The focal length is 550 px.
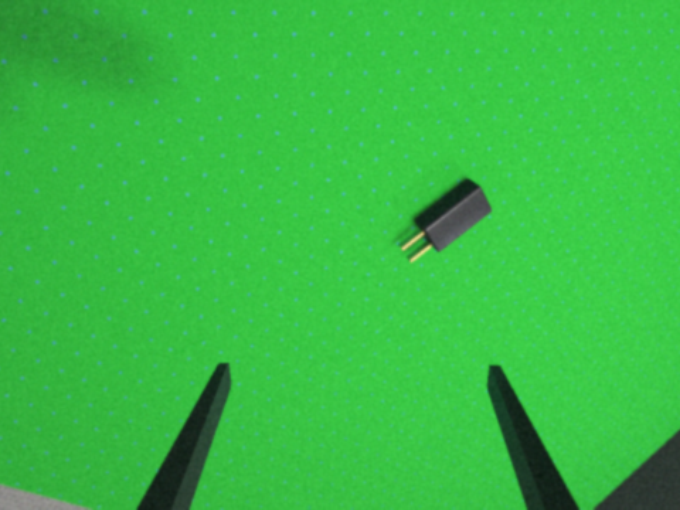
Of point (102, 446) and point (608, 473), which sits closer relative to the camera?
point (102, 446)

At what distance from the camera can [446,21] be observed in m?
0.314

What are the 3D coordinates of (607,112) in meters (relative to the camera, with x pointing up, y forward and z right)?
(0.101, 0.388, 0.189)

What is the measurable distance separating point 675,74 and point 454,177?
18.5 cm

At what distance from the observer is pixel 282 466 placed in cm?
44.1

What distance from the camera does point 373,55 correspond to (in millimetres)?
308

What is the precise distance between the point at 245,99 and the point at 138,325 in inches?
5.88

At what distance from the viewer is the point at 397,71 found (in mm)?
318

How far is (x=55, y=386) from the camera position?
335 mm

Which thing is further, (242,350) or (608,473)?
(608,473)

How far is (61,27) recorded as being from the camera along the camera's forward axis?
251 mm

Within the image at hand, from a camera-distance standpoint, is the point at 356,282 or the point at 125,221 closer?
the point at 125,221

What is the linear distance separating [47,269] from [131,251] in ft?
0.141

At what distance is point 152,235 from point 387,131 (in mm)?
150

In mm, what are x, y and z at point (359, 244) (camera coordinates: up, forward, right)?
(7, 365, 13)

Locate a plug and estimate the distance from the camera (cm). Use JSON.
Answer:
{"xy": [449, 218], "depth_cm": 36.0}

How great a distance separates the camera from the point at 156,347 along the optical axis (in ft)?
1.140

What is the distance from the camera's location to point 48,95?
0.262m
